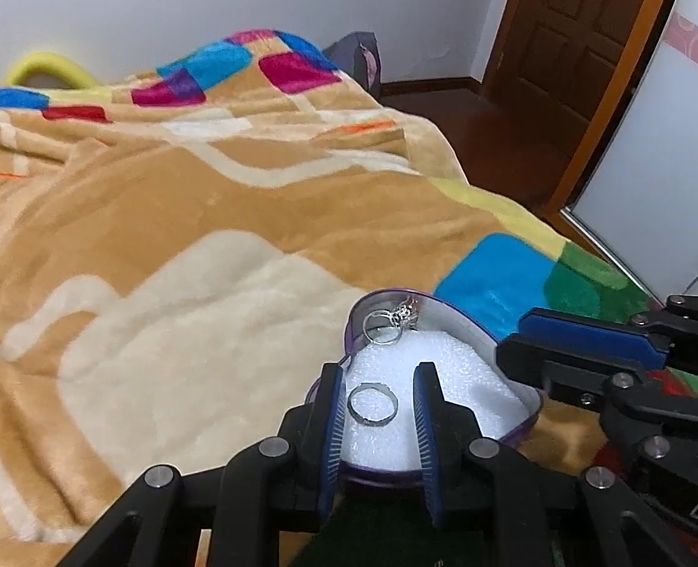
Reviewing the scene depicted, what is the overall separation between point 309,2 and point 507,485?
1537 millimetres

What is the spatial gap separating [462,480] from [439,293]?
0.163 metres

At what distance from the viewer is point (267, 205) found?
253mm

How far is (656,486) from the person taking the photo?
5.9 cm

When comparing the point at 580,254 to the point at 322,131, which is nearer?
the point at 580,254

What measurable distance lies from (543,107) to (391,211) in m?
1.817

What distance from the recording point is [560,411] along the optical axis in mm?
172

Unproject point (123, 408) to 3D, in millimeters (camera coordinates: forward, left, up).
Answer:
(162, 115, -62)

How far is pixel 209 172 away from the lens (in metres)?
0.256

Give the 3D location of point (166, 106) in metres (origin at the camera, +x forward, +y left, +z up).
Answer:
(0.499, 0.288, 0.270)

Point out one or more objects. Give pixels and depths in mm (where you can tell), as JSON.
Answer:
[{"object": "tan blanket", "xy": [144, 226], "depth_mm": 218}, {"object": "plain silver ring", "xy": [373, 404]}]

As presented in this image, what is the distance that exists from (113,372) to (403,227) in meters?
0.204

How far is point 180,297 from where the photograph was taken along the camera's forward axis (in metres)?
0.206

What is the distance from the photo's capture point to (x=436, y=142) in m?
0.475

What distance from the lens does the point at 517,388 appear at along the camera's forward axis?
0.155 meters

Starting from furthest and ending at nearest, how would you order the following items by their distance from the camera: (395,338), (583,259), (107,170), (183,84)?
(183,84) > (583,259) > (107,170) > (395,338)

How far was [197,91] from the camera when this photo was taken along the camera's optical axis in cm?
52.7

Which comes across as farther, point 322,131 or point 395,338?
point 322,131
